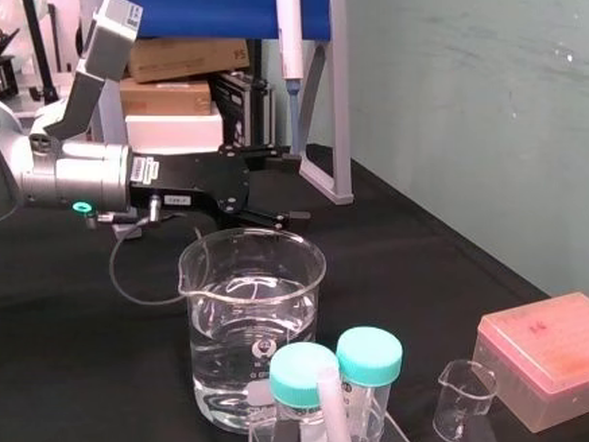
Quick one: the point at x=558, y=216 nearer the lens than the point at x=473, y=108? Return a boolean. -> True
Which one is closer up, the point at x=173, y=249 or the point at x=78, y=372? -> point at x=78, y=372
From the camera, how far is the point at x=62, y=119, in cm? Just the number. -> 40.4
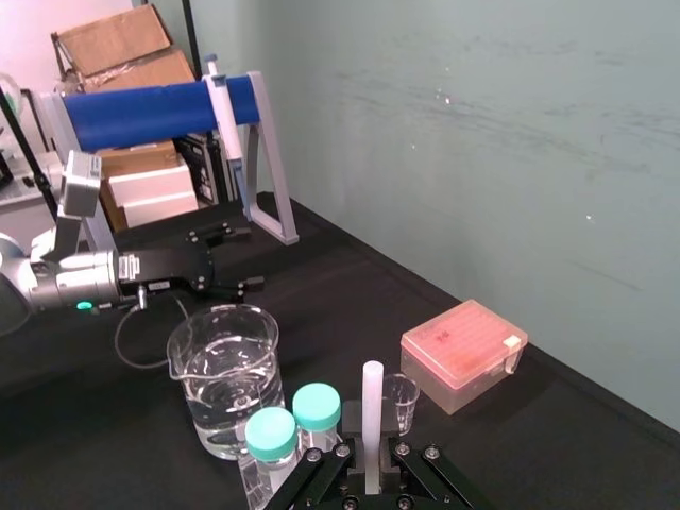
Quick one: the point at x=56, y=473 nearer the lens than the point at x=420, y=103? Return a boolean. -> True
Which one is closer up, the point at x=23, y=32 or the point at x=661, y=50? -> point at x=661, y=50
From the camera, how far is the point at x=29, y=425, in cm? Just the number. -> 43.1
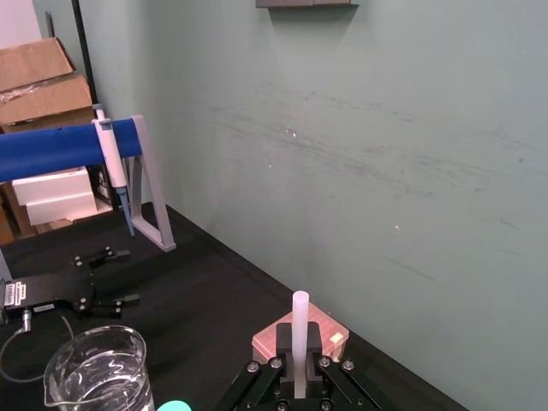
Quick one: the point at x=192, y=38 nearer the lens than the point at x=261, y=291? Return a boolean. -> False
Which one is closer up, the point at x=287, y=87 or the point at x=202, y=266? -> point at x=202, y=266
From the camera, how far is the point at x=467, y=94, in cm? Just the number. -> 57.9
